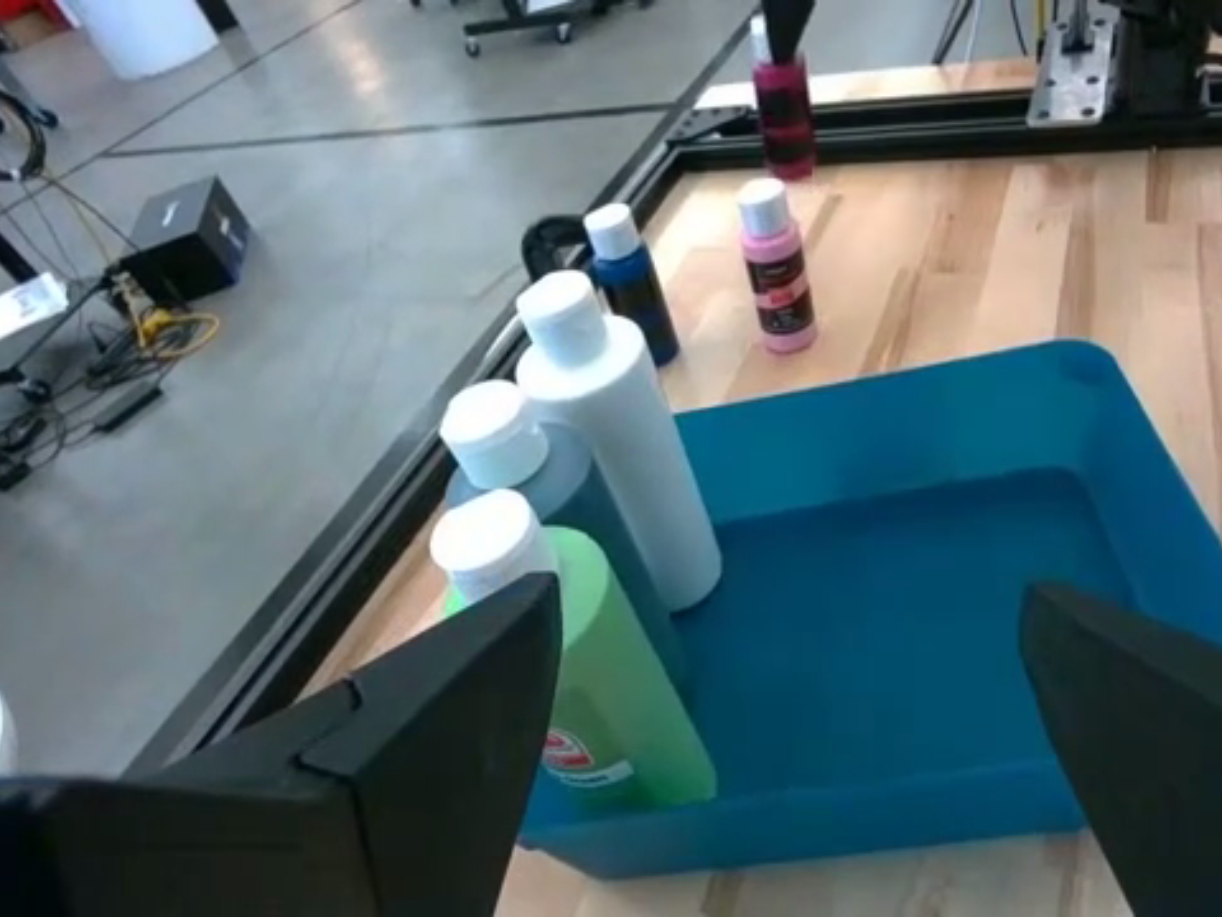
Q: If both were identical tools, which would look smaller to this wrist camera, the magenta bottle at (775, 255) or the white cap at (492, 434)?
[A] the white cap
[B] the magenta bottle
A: B
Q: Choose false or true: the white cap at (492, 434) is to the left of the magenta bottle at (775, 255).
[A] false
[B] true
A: B
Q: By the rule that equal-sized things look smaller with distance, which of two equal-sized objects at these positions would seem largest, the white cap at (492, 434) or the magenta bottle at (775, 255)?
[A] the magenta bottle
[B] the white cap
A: B
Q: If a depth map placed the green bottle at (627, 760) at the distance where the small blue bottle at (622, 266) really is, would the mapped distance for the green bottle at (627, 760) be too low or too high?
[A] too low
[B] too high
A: B
